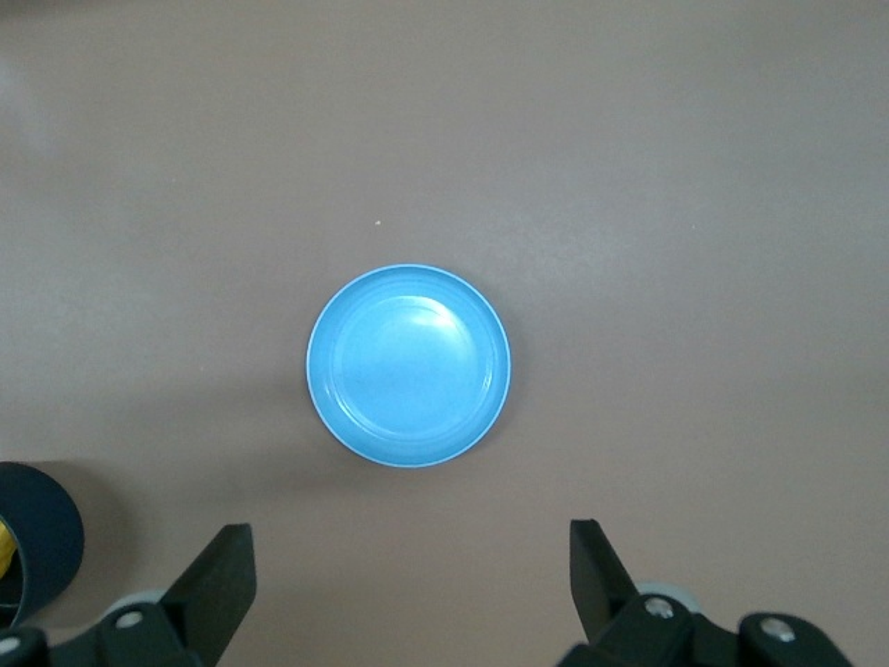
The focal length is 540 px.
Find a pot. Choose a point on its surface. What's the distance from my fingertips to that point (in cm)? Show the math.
Where the fingertips would meet: at (412, 531), depth ≈ 16.4 cm
Pot: at (29, 548), depth ≈ 47.7 cm
Forward = object depth − fingertip depth = 47.7 − 16.4 = 31.3 cm
Right of the fingertips ≈ -36.3 cm
Down from the fingertips ≈ 13.1 cm
Distance = √(forward² + right² + down²) = √(31.3² + (-36.3)² + 13.1²) = 49.7 cm
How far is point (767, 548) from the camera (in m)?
0.548
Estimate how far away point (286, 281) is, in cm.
53.7
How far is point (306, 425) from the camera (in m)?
0.544
